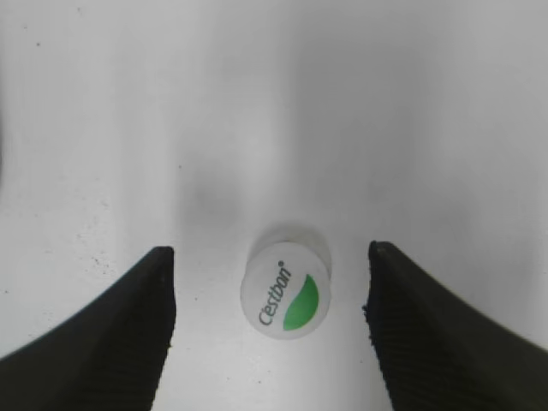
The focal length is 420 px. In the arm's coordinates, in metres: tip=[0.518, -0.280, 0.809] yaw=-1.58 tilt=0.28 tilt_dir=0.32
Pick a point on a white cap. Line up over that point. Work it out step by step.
White cap: pixel (286, 295)
Spot straight below the gripper: (274, 262)
Error right in the image ~ 0.004 m
Error up in the image ~ -0.011 m
Image right, in the arm's axes = (cos(yaw), sin(yaw)) = (cos(-1.58), sin(-1.58)) = (-0.009, -1.000)
Image up, in the arm's axes = (-sin(yaw), cos(yaw)) = (1.000, -0.009)
Move = error right * image right + error up * image up = 0.004 * (-0.009, -1.000) + (-0.011) * (1.000, -0.009) = (-0.011, -0.004) m
Target = tip + move = (0.518, -0.280) + (-0.011, -0.004) = (0.507, -0.284) m
Length of the move = sqrt((-0.011)**2 + (-0.004)**2) = 0.012 m
Lined up before the move (within 0.02 m)? 0.012 < 0.02, so yes
